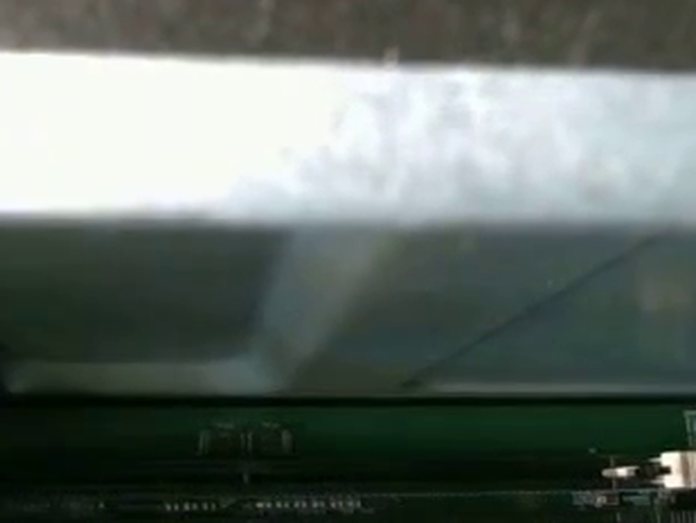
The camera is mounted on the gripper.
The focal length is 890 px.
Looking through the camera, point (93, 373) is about 16.2 cm away.
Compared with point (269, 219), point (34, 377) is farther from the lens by 13.5 cm.
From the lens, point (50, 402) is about 16.6 cm away.
